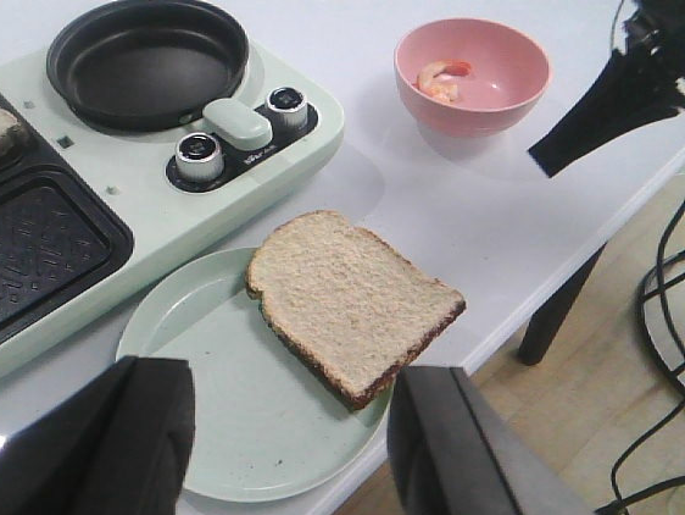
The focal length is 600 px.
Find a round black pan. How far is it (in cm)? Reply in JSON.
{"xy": [137, 64], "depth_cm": 52.9}
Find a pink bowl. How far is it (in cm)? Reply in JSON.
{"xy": [507, 79], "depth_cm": 56.2}
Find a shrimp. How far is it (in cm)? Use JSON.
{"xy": [445, 90], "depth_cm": 56.7}
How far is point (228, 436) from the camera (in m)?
0.385
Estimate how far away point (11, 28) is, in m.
0.658
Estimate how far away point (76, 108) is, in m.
0.469
